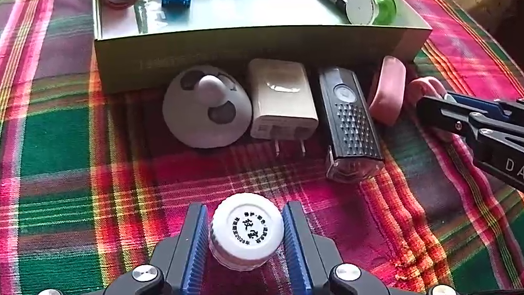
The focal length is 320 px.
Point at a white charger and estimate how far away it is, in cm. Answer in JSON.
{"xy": [279, 85], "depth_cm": 16.1}
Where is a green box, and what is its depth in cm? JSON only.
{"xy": [256, 9], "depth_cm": 23.6}
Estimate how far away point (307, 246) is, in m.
0.089
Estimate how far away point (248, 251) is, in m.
0.106
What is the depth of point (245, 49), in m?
0.168
